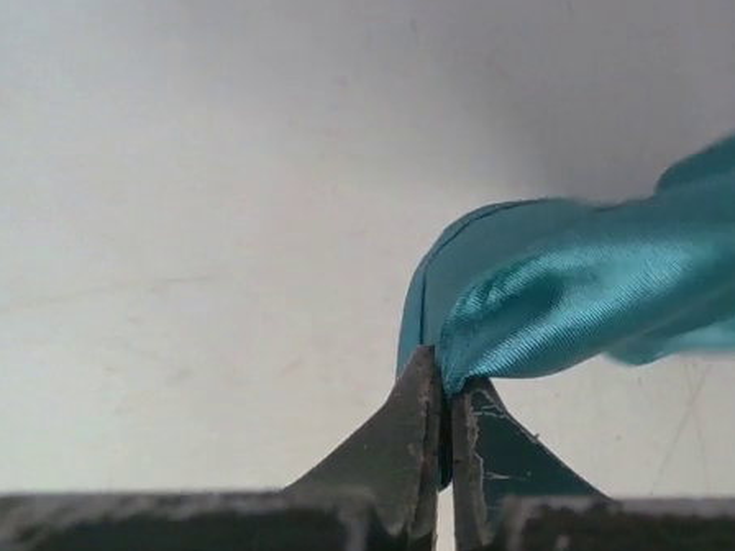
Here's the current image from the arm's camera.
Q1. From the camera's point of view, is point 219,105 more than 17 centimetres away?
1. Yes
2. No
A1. 1

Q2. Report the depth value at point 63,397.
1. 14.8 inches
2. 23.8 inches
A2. 1

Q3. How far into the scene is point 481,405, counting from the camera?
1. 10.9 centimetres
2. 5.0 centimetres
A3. 1

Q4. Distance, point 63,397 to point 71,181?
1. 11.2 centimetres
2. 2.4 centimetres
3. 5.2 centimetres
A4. 1

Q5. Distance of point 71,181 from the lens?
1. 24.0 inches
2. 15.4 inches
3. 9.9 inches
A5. 2

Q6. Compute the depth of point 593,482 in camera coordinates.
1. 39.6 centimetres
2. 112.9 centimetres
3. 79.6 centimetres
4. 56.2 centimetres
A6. 1

